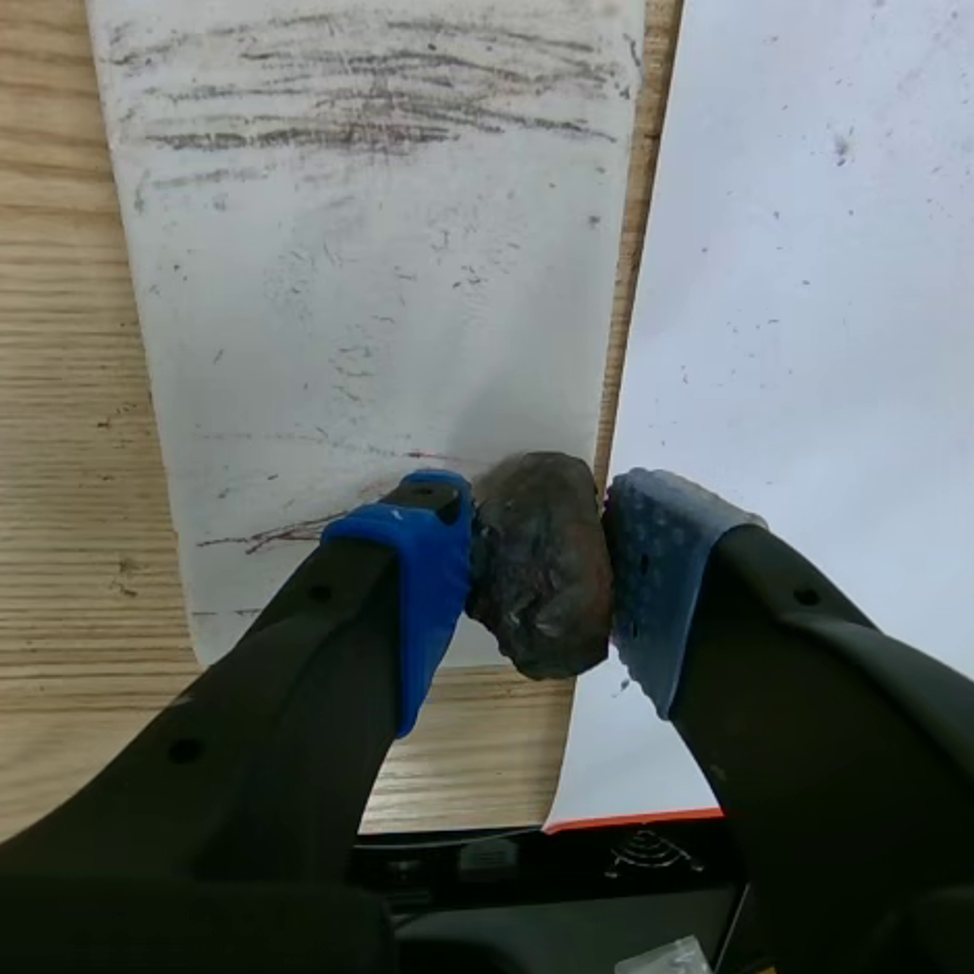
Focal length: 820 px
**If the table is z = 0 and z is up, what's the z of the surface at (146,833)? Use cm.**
It's 6.5 centimetres up.

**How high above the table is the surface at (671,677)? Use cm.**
It's 2.3 centimetres up.

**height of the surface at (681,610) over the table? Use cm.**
It's 2.3 centimetres up.

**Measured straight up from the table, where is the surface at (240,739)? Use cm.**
Its height is 5.4 centimetres.

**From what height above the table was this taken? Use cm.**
The camera is at 11.3 centimetres.

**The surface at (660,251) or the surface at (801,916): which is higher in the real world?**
It's the surface at (801,916).

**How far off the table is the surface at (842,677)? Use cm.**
It's 5.2 centimetres up.

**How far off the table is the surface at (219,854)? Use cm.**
It's 6.6 centimetres up.

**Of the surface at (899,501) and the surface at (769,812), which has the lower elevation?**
The surface at (899,501) is lower.

